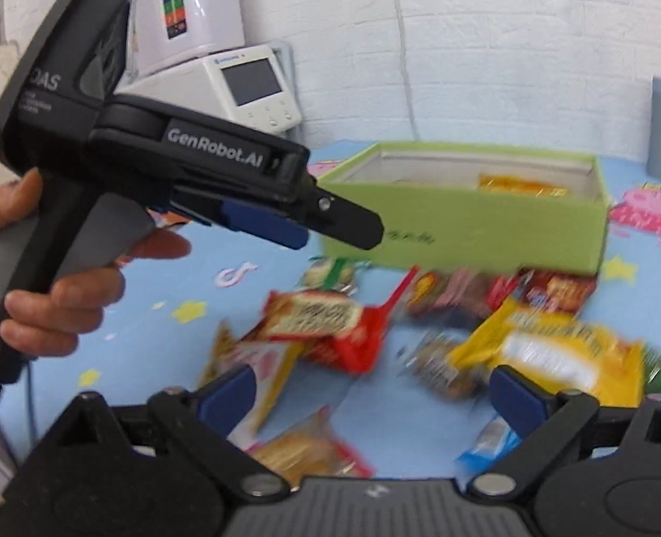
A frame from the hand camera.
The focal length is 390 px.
Between pixel (534, 177) and pixel (508, 352), the one closer to the camera is pixel (508, 352).
Between pixel (73, 340) and pixel (234, 91), the one closer to the camera is pixel (73, 340).
Between pixel (511, 114) and pixel (385, 497), the one closer to the camera is pixel (385, 497).
The distance from the camera to pixel (411, 56) is 74.1 cm.
The straight-line distance between pixel (234, 91) and pixel (534, 177) is 63.9 cm.
